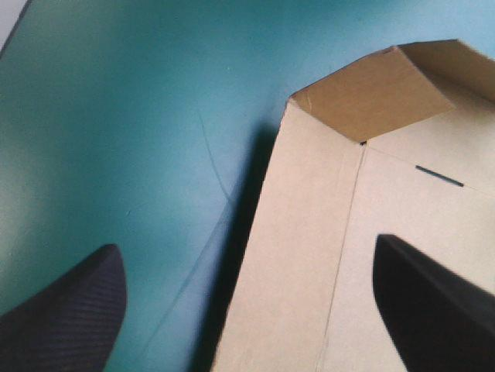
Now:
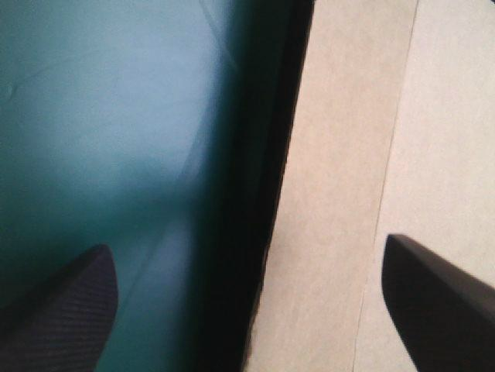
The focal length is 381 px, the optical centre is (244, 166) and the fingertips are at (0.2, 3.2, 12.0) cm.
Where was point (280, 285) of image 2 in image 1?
[237, 334]
